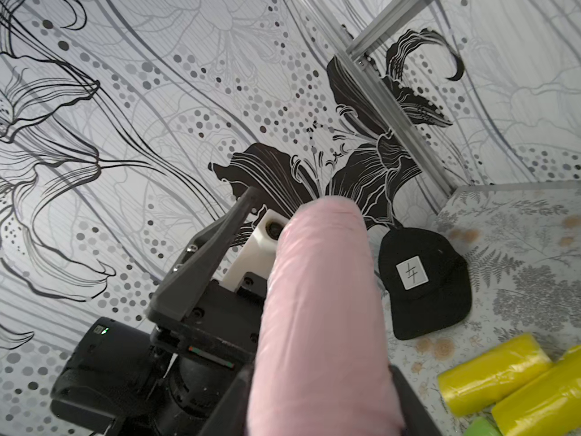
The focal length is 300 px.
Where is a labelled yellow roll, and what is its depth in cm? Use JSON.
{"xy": [477, 382], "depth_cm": 38.6}
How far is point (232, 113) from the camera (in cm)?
63.9
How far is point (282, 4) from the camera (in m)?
0.670
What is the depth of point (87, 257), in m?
0.556
